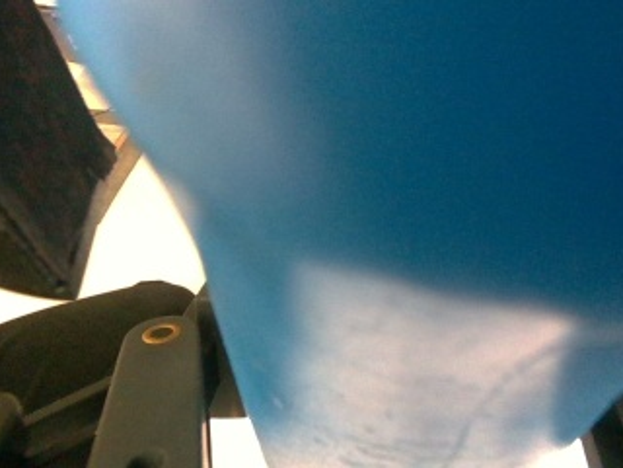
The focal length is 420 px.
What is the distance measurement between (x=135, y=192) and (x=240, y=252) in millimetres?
1428

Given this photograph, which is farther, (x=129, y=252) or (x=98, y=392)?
(x=129, y=252)

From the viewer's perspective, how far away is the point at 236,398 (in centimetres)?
8.4

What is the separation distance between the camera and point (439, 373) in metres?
0.06

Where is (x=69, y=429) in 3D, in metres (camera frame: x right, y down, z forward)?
(-0.040, 0.032, 0.071)

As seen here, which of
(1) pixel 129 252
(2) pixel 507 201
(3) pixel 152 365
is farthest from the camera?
(1) pixel 129 252

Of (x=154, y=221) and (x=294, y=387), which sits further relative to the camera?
(x=154, y=221)

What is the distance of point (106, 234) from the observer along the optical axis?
4.075 feet

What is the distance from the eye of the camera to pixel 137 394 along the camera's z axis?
65 mm

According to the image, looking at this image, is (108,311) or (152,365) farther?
(108,311)

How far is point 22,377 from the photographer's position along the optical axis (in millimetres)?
350

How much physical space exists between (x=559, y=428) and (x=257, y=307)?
0.180ft

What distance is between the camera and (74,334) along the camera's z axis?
0.38 m

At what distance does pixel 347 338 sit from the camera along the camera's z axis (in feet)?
0.20

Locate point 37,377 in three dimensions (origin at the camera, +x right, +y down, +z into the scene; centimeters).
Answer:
(-22.1, 11.6, 35.2)

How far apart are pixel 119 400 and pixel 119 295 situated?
405 mm

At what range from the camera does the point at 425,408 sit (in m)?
0.07

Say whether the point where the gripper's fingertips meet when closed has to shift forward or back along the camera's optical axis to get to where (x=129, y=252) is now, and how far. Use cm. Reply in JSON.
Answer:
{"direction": "forward", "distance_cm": 108.1}

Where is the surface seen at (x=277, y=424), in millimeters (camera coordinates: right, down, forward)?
(-6, 37, 82)

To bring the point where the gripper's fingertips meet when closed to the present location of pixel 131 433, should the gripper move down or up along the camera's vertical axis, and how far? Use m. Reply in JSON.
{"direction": "down", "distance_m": 0.021}

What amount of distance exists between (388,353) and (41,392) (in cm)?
38.0

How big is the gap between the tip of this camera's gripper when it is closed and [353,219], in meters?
0.06

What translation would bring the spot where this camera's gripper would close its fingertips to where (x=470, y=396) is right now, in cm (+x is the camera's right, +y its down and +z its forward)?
(0.9, 1.9, -4.9)

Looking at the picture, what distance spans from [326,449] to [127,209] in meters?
1.36

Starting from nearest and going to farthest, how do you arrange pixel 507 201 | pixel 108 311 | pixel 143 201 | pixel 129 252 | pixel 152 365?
pixel 507 201 → pixel 152 365 → pixel 108 311 → pixel 129 252 → pixel 143 201

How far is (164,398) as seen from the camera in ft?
0.21

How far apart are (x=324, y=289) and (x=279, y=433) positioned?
0.04 meters
